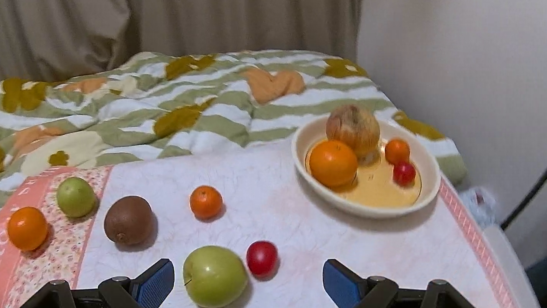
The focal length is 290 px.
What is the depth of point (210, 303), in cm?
22.5
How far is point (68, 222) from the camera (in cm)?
32.5
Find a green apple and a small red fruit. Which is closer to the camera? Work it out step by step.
Green apple: pixel (215, 279), depth: about 22.2 cm
Small red fruit: pixel (405, 173), depth: about 32.1 cm
Comparison: 22.2 < 32.1
Closer to the camera: green apple
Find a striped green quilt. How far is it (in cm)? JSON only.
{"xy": [158, 105], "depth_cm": 90.9}
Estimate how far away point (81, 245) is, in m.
0.299
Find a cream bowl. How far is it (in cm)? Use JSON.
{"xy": [309, 135], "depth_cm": 38.7}
